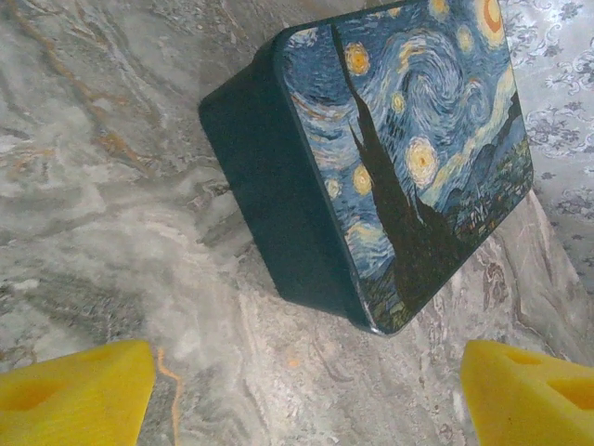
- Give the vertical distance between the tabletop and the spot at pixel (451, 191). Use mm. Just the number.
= 75
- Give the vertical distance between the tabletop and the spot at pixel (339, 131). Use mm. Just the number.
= 75
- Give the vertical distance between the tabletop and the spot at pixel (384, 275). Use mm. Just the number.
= 74
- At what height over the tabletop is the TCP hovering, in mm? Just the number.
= 100
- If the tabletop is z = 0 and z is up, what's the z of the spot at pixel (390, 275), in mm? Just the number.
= 74
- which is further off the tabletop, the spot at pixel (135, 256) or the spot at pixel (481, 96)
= spot at pixel (481, 96)
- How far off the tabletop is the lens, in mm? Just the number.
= 175
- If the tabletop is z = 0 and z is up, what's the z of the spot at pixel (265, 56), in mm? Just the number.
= 70
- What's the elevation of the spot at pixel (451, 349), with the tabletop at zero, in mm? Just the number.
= 0
